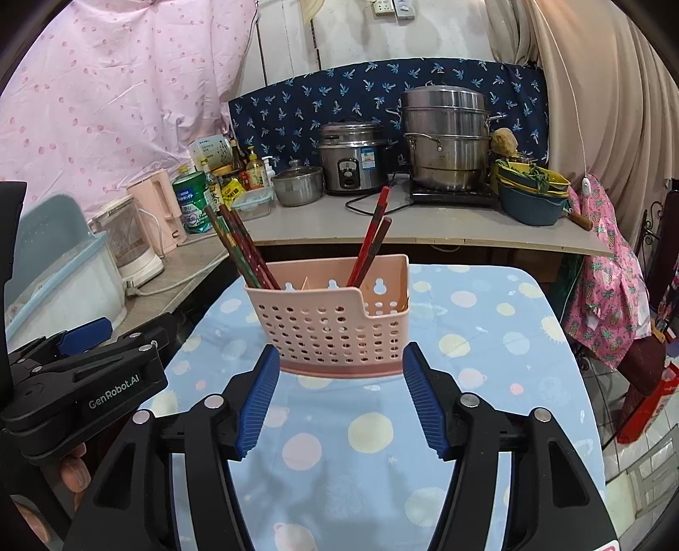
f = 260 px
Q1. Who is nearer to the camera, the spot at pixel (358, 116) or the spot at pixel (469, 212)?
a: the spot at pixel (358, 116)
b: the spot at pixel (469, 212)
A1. b: the spot at pixel (469, 212)

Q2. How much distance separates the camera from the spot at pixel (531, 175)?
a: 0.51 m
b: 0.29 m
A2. a: 0.51 m

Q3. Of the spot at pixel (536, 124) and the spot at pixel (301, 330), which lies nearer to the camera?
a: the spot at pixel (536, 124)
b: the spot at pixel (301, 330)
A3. b: the spot at pixel (301, 330)

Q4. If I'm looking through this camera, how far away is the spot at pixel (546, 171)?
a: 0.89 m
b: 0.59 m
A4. b: 0.59 m

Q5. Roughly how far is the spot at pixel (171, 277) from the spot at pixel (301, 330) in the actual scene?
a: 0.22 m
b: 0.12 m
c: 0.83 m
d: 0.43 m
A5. d: 0.43 m

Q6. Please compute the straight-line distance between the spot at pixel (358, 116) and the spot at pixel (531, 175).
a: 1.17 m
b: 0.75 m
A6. b: 0.75 m

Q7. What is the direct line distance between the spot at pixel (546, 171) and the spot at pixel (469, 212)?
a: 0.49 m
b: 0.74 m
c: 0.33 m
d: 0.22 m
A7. c: 0.33 m

